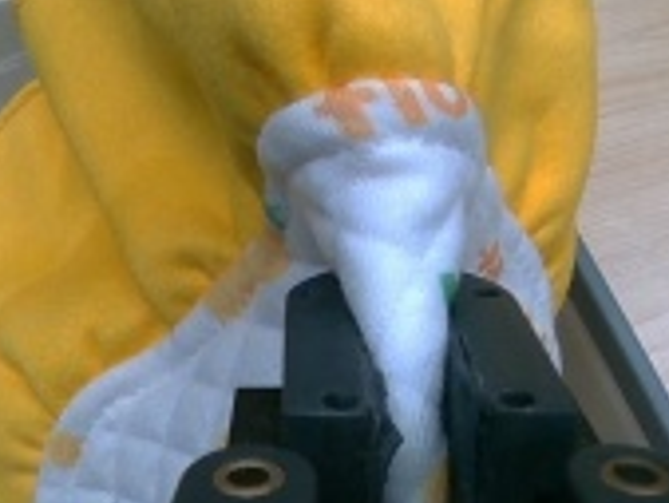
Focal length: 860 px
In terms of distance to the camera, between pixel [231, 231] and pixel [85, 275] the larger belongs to pixel [85, 275].
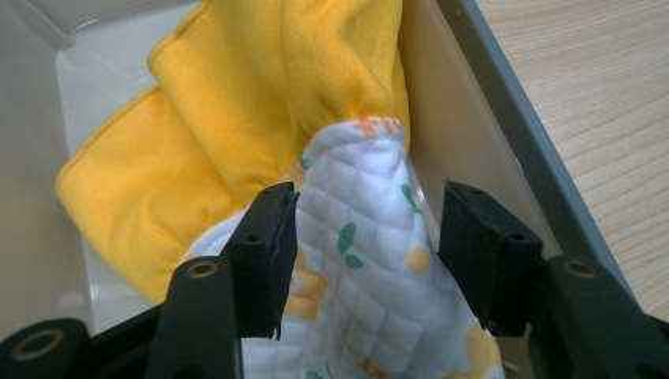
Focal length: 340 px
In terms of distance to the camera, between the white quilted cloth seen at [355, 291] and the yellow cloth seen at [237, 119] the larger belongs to the yellow cloth.
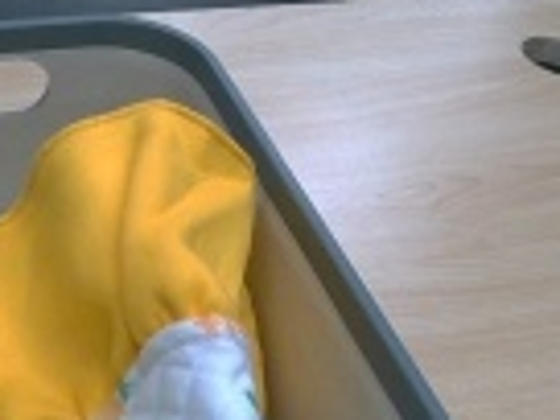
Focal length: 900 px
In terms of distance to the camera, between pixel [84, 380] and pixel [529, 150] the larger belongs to pixel [529, 150].
